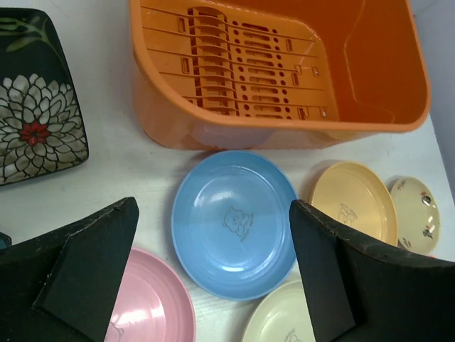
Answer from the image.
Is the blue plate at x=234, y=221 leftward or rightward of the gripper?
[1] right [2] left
1
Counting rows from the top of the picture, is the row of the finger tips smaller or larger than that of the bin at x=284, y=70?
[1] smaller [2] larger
2
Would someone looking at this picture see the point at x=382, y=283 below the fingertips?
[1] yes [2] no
1
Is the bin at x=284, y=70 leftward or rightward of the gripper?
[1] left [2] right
2
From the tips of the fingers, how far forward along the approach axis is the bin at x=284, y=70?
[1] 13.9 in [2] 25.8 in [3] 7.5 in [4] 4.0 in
1
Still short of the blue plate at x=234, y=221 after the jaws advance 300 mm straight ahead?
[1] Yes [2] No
2
